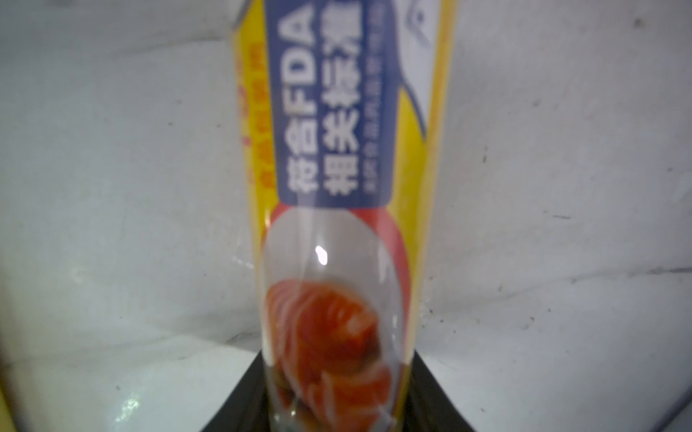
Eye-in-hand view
Q1. For the log: distance between the surface at column 441, row 240 and the surface at column 156, row 73?
A: 195 mm
B: 95 mm
C: 47 mm
D: 400 mm
A1. B: 95 mm

Q2. From this vantage point, how far off is the surface at column 470, row 52?
A: 34 mm
B: 121 mm
C: 228 mm
D: 64 mm
A2. D: 64 mm

Q3. What distance separates the surface at column 156, row 73 from the camera?
A: 66 mm
B: 161 mm
C: 42 mm
D: 103 mm
A3. A: 66 mm

Q4. Okay, the surface at column 571, row 97 versus the surface at column 60, row 287: which one's closer to the camera?
A: the surface at column 571, row 97
B: the surface at column 60, row 287
A4. A: the surface at column 571, row 97

Q5. what is distance of the surface at column 594, row 255 to the camera
A: 81 mm
B: 168 mm
A5. A: 81 mm

Q6. Give me the direct distance from the surface at column 470, row 52 to the surface at column 60, row 287.
A: 152 mm
B: 254 mm
A6. A: 152 mm

Q7. I want to know how far the surface at column 441, row 240 is from the camera.
A: 126 mm
B: 81 mm
C: 198 mm
A7. B: 81 mm

Q8. What's the distance from my viewpoint to the surface at column 456, row 162?
A: 210 mm
B: 73 mm
C: 43 mm
D: 124 mm
A8. B: 73 mm

